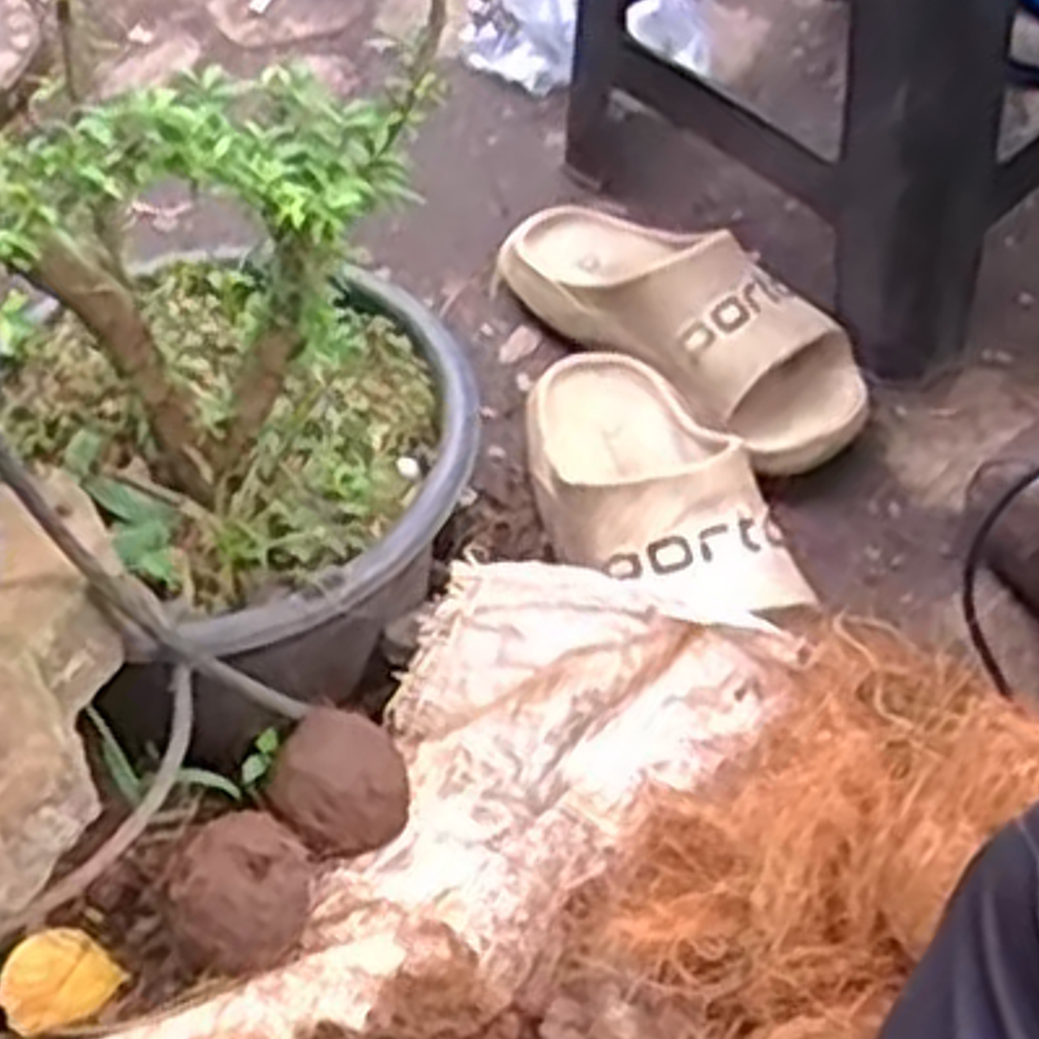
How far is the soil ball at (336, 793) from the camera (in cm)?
75.6
